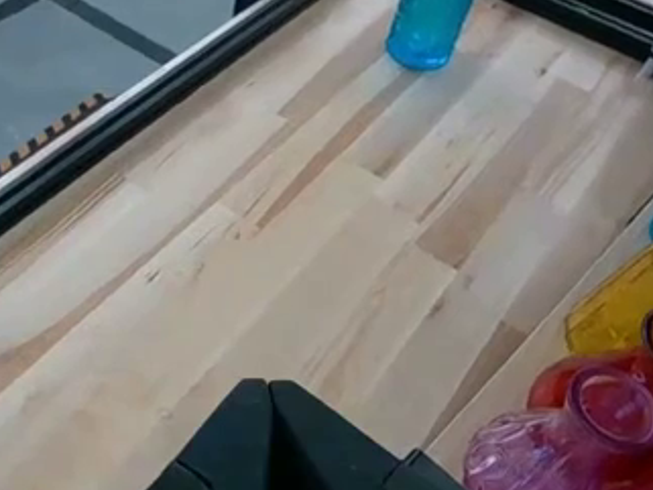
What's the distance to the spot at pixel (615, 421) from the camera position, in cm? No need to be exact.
Around 28 cm

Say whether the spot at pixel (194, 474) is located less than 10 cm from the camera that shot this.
Yes

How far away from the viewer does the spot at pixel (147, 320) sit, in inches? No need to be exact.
Around 17 in

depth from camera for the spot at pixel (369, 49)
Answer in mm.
Around 680 mm

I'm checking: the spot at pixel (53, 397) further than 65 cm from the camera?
No

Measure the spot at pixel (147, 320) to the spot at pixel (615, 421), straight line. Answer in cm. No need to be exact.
Around 28 cm

